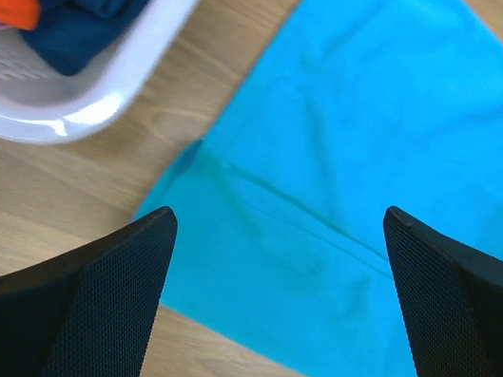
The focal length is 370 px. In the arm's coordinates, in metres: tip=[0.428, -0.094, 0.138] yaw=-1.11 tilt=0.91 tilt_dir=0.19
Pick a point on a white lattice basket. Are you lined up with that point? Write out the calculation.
White lattice basket: pixel (36, 105)
Going straight down, the gripper lands at: (228, 195)
Gap right in the picture ≈ -0.088 m
Gap up in the picture ≈ 0.043 m
Picture right, in the arm's axes = (cos(yaw), sin(yaw)) = (cos(-1.11), sin(-1.11)) = (0.445, -0.896)
Picture up, in the arm's axes = (-sin(yaw), cos(yaw)) = (0.896, 0.445)
Move = gap right * picture right + gap up * picture up = -0.088 * (0.445, -0.896) + 0.043 * (0.896, 0.445) = (-0.001, 0.098) m
Goal = tip + move = (0.428, -0.094) + (-0.001, 0.098) = (0.427, 0.004) m
Length of the move = sqrt((-0.001)^2 + 0.098^2) = 0.098 m
Lined up (within 0.02 m)? 0.098 >= 0.02, so no
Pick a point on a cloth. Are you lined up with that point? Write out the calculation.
Cloth: pixel (384, 103)
Going straight down, the gripper lands at: (228, 195)
Gap right in the picture ≈ 0.126 m
Gap up in the picture ≈ 0.071 m
Picture right, in the arm's axes = (cos(yaw), sin(yaw)) = (cos(-1.11), sin(-1.11)) = (0.445, -0.896)
Picture up, in the arm's axes = (-sin(yaw), cos(yaw)) = (0.896, 0.445)
Move = gap right * picture right + gap up * picture up = 0.126 * (0.445, -0.896) + 0.071 * (0.896, 0.445) = (0.120, -0.081) m
Goal = tip + move = (0.428, -0.094) + (0.120, -0.081) = (0.548, -0.175) m
Length of the move = sqrt(0.120^2 + (-0.081)^2) = 0.145 m
Lined up (within 0.02 m)? 0.145 >= 0.02, so no
